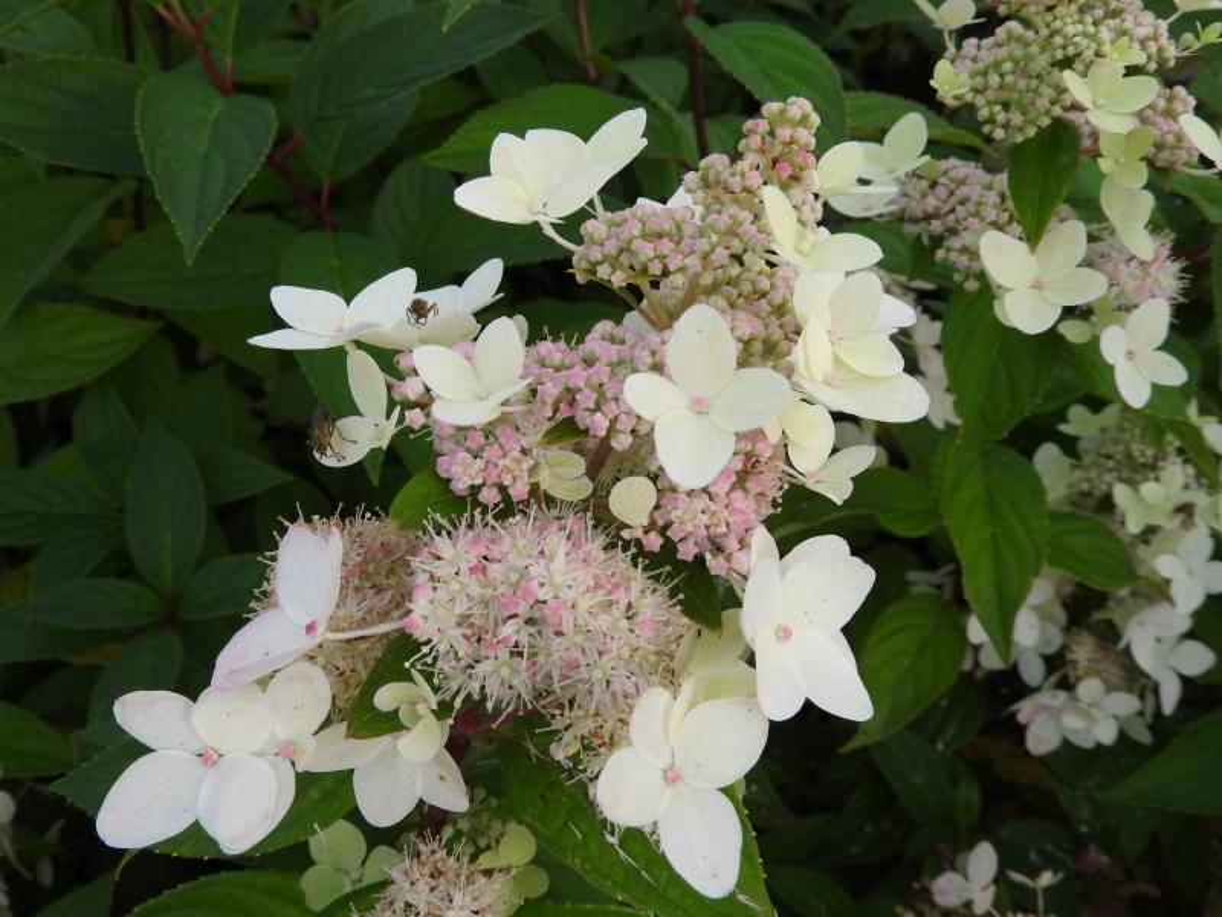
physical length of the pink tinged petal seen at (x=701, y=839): 0.019 metres
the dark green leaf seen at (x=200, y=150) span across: 0.041 metres
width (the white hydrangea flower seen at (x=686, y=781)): 0.029 metres
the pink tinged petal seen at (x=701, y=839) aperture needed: 0.013 metres
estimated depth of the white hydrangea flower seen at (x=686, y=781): 0.265 metres
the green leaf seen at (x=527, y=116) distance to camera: 0.417 metres
